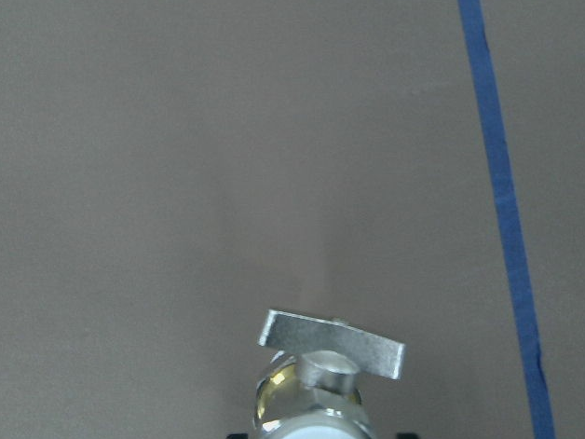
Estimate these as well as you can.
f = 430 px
1. Could you estimate how far the point at 0,377 is from the camera? Report lengths in inches. Digits only.
8.0
2. Can you tell how far the point at 282,229 is from the camera? Report lengths in inches. Digits only.
8.0
3. Along the viewing direction, how far away is the point at 223,249? Report lengths in inches. Digits only.
8.0
4. camera to the point at 159,60 distance pls
Report lengths in inches. Digits only.
7.8
5. How far does the camera sit from the point at 144,146? Report lengths in inches. Digits only.
7.8
6. In this image, is the point at 148,406 over 20 inches away from the camera? Return a boolean.
false
7. For this image, determine the depth of the point at 454,91. Report lengths in inches. Digits only.
7.9
